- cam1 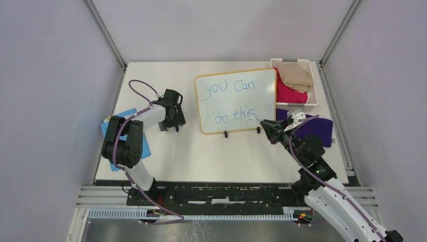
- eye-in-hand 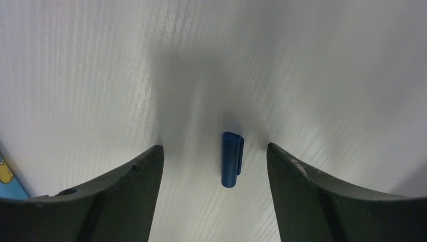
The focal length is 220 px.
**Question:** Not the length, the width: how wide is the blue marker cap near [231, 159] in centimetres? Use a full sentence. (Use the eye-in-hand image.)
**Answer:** The blue marker cap near [231, 159] is roughly 1.5 centimetres across.

